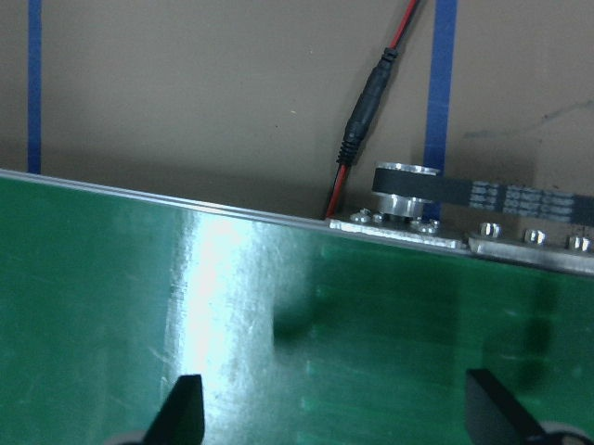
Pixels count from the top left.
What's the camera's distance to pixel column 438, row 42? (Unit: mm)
Around 209 millimetres.
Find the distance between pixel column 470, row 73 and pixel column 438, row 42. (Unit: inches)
Looks like 0.9 inches.
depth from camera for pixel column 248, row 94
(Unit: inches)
The camera is 9.3 inches from pixel column 248, row 94.
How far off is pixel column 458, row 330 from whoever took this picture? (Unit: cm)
Looks like 15.3 centimetres.
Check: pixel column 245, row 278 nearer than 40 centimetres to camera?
yes
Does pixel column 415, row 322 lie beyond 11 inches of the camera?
no
